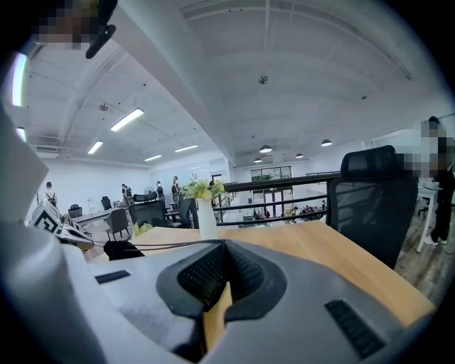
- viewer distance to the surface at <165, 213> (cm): 142.2
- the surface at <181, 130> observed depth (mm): 3981
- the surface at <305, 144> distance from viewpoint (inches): 200.9
